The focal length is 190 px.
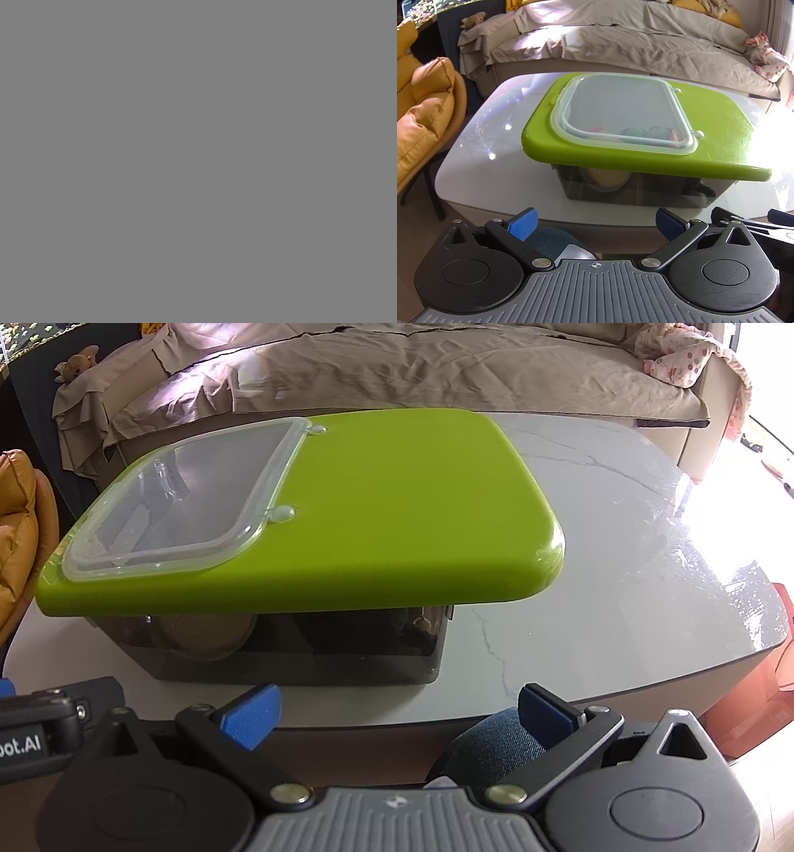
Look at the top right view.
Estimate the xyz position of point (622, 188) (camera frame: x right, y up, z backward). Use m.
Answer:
(0.042, -0.039, -0.288)

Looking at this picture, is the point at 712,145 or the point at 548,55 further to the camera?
the point at 548,55

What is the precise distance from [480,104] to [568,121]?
146.6 centimetres

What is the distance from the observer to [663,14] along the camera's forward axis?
1.067 metres

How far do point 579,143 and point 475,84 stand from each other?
4.791 ft

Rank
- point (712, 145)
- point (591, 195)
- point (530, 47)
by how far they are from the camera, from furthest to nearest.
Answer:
point (530, 47)
point (591, 195)
point (712, 145)

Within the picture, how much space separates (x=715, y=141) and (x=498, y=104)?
59.9 cm

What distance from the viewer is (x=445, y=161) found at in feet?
1.244

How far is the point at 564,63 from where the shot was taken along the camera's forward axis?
0.978m

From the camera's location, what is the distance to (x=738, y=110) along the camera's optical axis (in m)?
0.262

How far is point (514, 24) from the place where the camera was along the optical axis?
108.8 cm

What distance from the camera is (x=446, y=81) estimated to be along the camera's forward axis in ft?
1.541

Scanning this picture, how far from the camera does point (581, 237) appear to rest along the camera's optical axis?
1.027ft

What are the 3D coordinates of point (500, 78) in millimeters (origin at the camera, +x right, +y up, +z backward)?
(-665, 599, -1079)

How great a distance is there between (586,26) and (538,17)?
502mm

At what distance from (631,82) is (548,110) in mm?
149

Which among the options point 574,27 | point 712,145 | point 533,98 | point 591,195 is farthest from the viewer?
point 574,27

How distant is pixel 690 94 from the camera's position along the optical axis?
0.278 m

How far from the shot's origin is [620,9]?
1.115 metres

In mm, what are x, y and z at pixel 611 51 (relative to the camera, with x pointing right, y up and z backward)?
(89, 637, -907)

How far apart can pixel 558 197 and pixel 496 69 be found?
1.167 meters

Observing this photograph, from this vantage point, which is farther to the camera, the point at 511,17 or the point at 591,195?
the point at 511,17

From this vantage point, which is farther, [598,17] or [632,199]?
[598,17]
